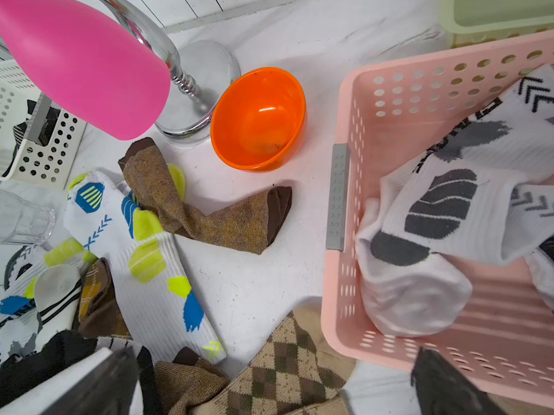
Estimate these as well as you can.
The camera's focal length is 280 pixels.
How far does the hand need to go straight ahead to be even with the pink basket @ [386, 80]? About 19.9 cm, forward only.
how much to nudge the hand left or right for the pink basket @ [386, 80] Something like 9.4 cm right.
